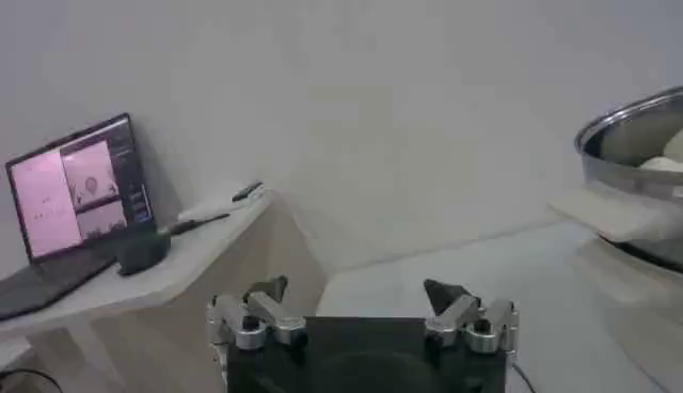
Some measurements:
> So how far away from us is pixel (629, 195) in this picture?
It's about 25.7 cm away.
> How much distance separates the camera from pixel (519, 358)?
40.0 cm.
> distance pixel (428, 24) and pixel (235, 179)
Around 46.9 cm.
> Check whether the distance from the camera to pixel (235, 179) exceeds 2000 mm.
Nope.
